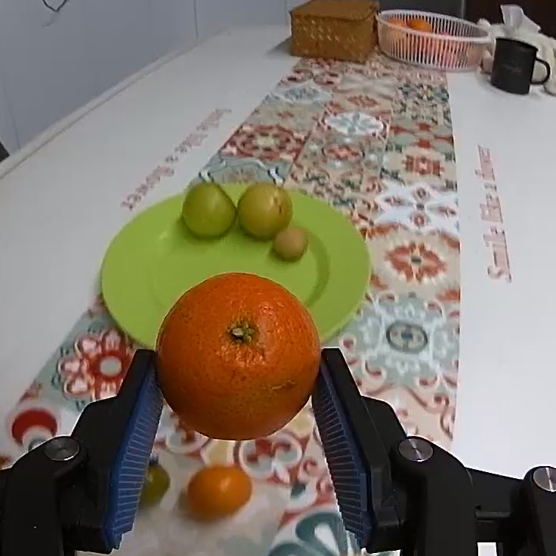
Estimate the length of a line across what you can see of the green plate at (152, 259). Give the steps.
True size ~ 21.5 cm
Opposite edges: (101, 271), (370, 264)
Size in pixels = sqrt((370 - 101)**2 + (271 - 264)**2) = 269 px
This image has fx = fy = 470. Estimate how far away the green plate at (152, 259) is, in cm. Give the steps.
Distance from the camera = focal length * true size / size in pixels = 470 * 21.5 / 269 = 37.6 cm
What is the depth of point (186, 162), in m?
0.545
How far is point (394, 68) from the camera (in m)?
0.818
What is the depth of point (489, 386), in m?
0.279
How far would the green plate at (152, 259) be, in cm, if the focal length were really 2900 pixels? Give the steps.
Distance from the camera = focal length * true size / size in pixels = 2900 * 21.5 / 269 = 231.8 cm
